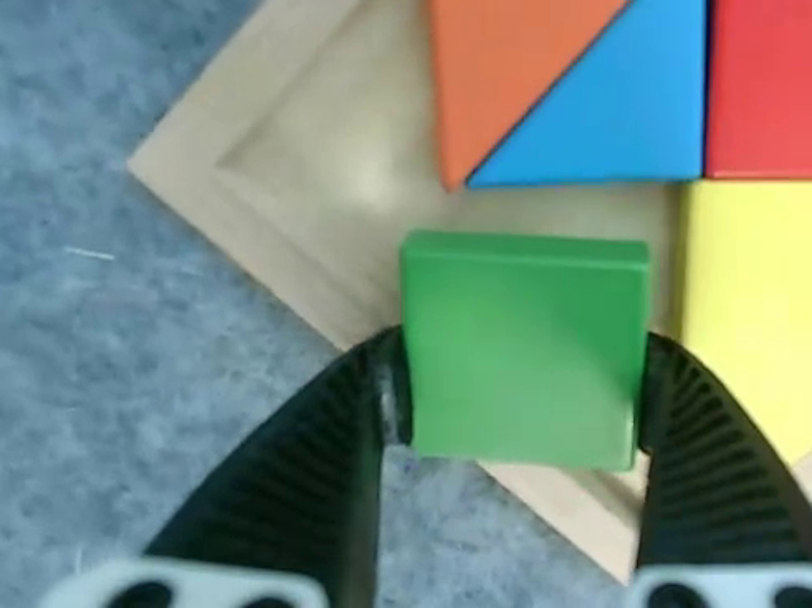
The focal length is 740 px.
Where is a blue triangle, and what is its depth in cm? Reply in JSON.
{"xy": [624, 96], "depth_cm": 10.6}
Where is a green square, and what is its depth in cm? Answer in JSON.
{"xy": [525, 347], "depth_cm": 10.9}
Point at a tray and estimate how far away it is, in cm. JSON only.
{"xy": [326, 169], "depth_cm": 11.7}
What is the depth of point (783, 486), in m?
0.09
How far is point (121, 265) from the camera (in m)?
0.12
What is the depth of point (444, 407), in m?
0.12
